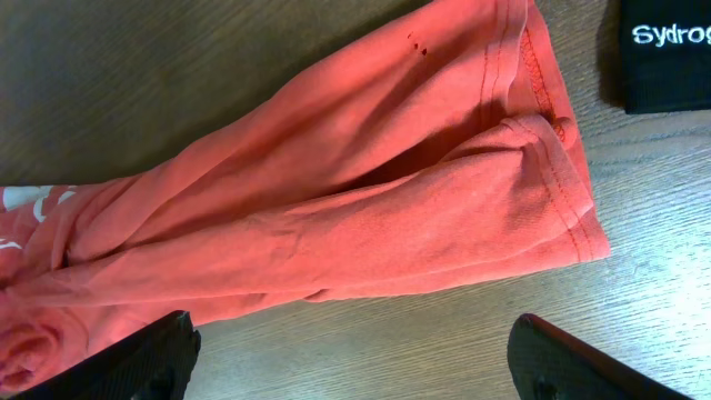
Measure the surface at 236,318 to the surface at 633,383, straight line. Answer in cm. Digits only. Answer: 27.0
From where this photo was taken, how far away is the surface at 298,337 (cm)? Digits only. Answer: 27.1
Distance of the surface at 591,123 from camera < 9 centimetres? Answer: nope
